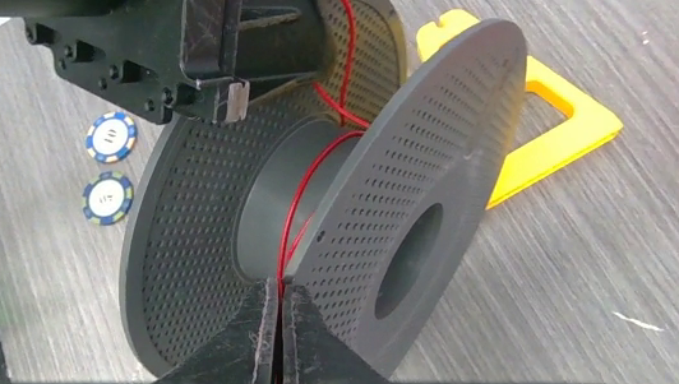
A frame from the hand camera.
When you look at this picture and think about how far things are from the camera, which would you say is nearer, point (263, 114) or point (678, 100)?
Answer:
Point (263, 114)
depth of point (141, 265)
[m] A rough figure will do.
Answer:
0.17 m
How much greater is the camera distance to point (624, 73) than to point (309, 112) in m? A rough figure will do.
Answer:
0.15 m
How far does point (77, 27) lie from the point of view of this shot in m? A rough figure will do.
Answer:
0.13 m
For this image, is point (546, 208) less than 0.7 m away from the camera?
Answer:
Yes
Now find how far point (141, 265) is from point (624, 73). [m] A rough figure will do.
Answer:
0.32 m
What's the length of the vector from point (546, 208) to point (77, 27) in m? A rough figure will do.
Answer:
0.28 m
